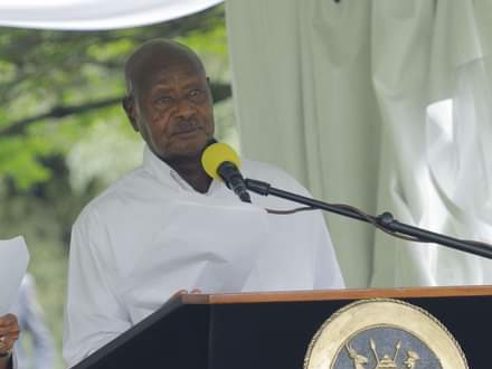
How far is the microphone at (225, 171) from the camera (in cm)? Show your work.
Edges: (200, 158), (250, 196)
True size across the line of sight: about 13.5 cm
Size in pixels = sqrt((250 - 200)^2 + (196 - 158)^2) = 63 px
Focal length: about 2960 px
Distance from the camera = focal length * true size / size in pixels = 2960 * 13.5 / 63 = 634.3 cm
